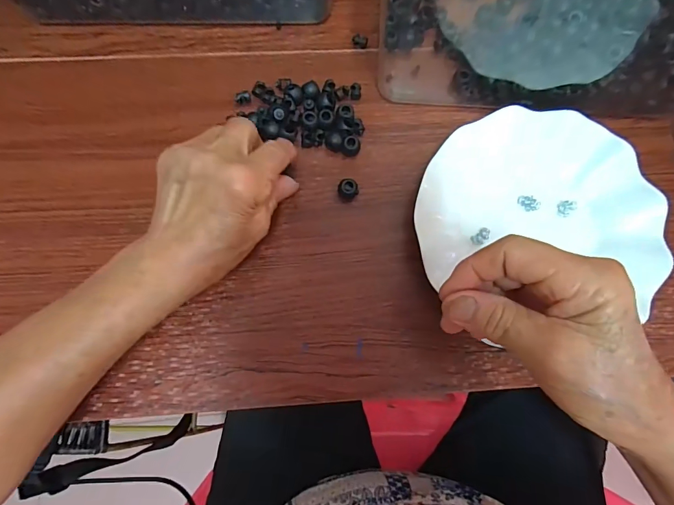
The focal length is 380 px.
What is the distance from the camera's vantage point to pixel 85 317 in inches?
8.34

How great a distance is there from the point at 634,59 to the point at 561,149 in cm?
9.8

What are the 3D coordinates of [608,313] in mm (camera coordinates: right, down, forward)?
(117, 26, 159)

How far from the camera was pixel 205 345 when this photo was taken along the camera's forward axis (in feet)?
0.906

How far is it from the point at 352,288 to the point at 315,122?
0.136 m

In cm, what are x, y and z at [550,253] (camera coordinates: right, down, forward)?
(9.9, 0.1, 17.3)

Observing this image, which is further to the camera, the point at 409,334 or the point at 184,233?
the point at 409,334

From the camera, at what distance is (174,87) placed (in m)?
0.321

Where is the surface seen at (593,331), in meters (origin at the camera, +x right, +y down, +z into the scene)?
(0.112, 0.035, 0.161)

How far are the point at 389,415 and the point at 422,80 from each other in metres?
0.409

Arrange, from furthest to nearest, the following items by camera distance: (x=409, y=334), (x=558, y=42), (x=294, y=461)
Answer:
(x=294, y=461)
(x=558, y=42)
(x=409, y=334)

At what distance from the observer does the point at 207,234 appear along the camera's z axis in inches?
8.54

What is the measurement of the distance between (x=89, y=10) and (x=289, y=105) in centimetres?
18.5

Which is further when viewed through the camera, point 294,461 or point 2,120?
point 294,461

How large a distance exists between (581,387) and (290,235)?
0.210m

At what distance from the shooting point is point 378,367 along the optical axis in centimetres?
27.3

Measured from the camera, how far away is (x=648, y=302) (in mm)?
268

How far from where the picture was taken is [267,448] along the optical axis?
0.388 m

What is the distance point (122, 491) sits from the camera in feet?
2.743

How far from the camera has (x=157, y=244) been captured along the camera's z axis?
221 mm

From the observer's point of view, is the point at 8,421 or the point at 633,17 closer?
the point at 8,421

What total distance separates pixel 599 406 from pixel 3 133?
44.4 centimetres

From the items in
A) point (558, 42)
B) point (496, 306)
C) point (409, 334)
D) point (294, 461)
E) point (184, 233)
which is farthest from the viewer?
point (294, 461)
